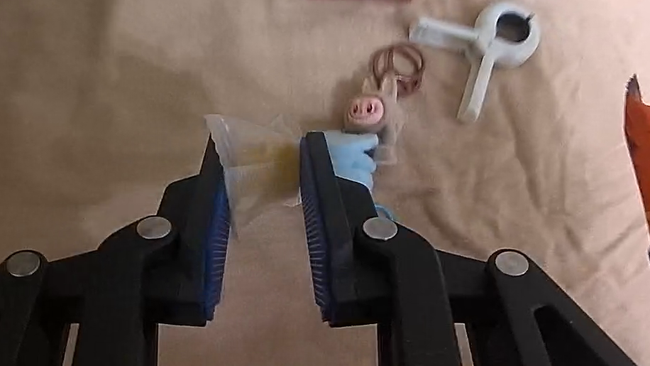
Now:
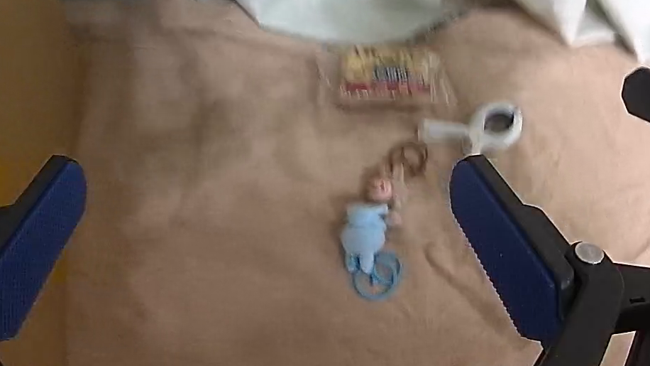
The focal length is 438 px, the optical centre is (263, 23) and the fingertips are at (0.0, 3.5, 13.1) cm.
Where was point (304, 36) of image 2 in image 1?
out of view
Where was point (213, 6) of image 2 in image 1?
out of view
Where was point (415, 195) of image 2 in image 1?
[411, 120]
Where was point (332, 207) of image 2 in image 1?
[292, 133]
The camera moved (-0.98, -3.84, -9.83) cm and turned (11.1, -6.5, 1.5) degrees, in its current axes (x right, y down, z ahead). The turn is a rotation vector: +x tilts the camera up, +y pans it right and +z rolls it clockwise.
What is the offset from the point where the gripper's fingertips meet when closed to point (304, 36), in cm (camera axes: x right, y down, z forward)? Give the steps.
Same point in image 1: out of view, so can't triangulate
Depth ~ 37.7 cm
Right of the camera = (x - centre x) * depth / focal length = (304 - 263) * 37.7 / 438 = 3.5 cm
Down from the camera = (y - centre y) * depth / focal length = (36 - 23) * 37.7 / 438 = 1.1 cm
From the fingertips = (right, down, depth) - fingertips = (3.5, 1.1, 37.7) - (0.0, 3.5, 13.1) = (3.5, -2.4, 24.6) cm
Between the fingers? no
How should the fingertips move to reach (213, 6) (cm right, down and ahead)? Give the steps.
Same point in image 1: out of view, so can't triangulate
Depth ~ 38.1 cm
Right of the camera = (x - centre x) * depth / focal length = (213 - 263) * 38.1 / 438 = -4.3 cm
Down from the camera = (y - centre y) * depth / focal length = (6 - 23) * 38.1 / 438 = -1.5 cm
From the fingertips = (right, down, depth) - fingertips = (-4.3, -1.5, 38.1) - (0.0, 3.5, 13.1) = (-4.3, -5.0, 25.0) cm
Between the fingers? no
